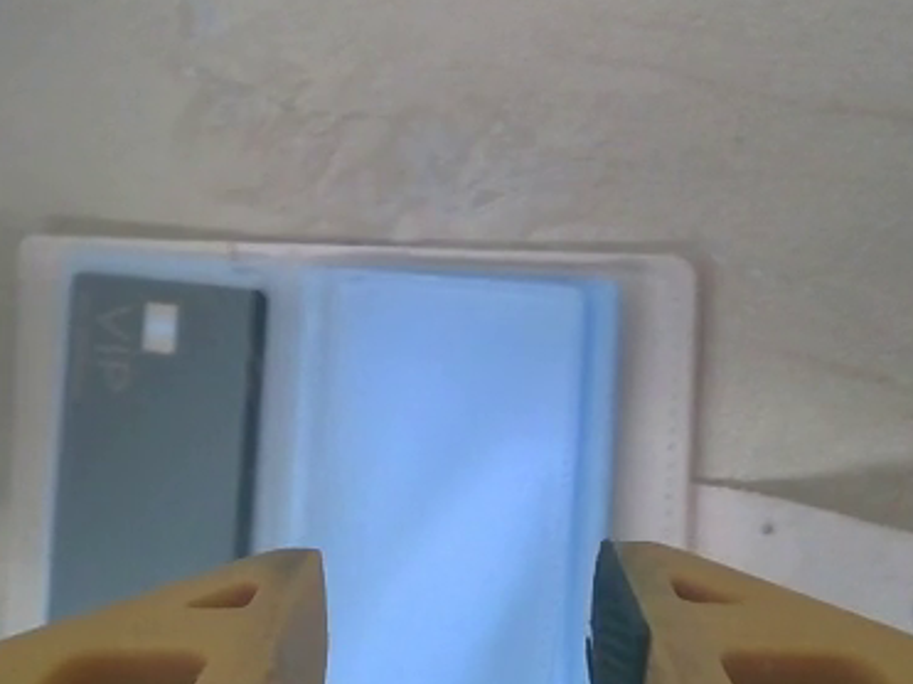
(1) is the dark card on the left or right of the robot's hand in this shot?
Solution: left
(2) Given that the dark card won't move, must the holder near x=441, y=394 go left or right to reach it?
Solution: left
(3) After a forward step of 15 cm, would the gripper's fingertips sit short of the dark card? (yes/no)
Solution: no
